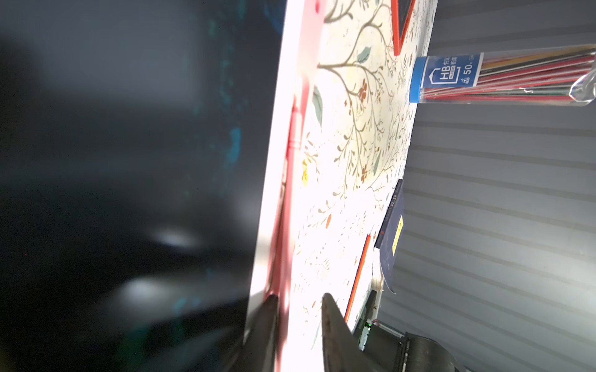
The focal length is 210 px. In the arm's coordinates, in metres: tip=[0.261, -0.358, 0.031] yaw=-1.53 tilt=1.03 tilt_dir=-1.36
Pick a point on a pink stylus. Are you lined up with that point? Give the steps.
Pink stylus: pixel (294, 128)
Going straight down, the gripper lands at: (291, 299)
Offset right in the image ≈ 0.011 m
Offset up in the image ≈ 0.072 m
Image right, in the arm's axes = (cos(yaw), sin(yaw)) = (cos(-1.53), sin(-1.53)) = (0.041, -0.999)
Image up, in the arm's axes = (-sin(yaw), cos(yaw)) = (0.999, 0.041)
Move = offset right * image right + offset up * image up = 0.011 * (0.041, -0.999) + 0.072 * (0.999, 0.041) = (0.072, -0.008) m
New position = tip + move = (0.261, -0.358) + (0.072, -0.008) = (0.333, -0.366) m
Length of the move = sqrt(0.072^2 + (-0.008)^2) = 0.072 m
Lined up (within 0.02 m)? 0.072 >= 0.02, so no
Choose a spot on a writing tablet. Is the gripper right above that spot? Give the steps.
Writing tablet: pixel (274, 167)
Going straight down, the gripper lands at: (291, 299)
Offset right in the image ≈ -0.004 m
Offset up in the image ≈ 0.060 m
Image right, in the arm's axes = (cos(yaw), sin(yaw)) = (cos(-1.53), sin(-1.53)) = (0.041, -0.999)
Image up, in the arm's axes = (-sin(yaw), cos(yaw)) = (0.999, 0.041)
Move = offset right * image right + offset up * image up = -0.004 * (0.041, -0.999) + 0.060 * (0.999, 0.041) = (0.060, 0.006) m
New position = tip + move = (0.261, -0.358) + (0.060, 0.006) = (0.321, -0.352) m
Length of the move = sqrt(0.060^2 + 0.006^2) = 0.060 m
Lined up (within 0.02 m)? 0.060 >= 0.02, so no
